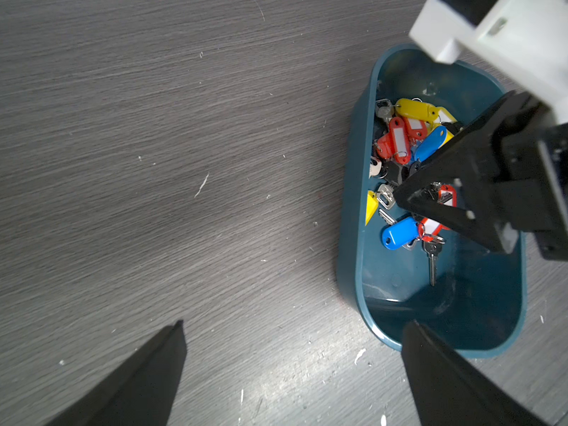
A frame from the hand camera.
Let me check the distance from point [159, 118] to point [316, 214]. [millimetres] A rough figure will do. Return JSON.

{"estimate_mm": 171}

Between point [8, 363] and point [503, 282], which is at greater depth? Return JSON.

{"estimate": "point [503, 282]"}

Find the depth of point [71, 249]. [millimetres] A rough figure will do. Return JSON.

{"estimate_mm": 193}

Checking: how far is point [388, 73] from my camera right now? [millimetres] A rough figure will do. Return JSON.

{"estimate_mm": 236}

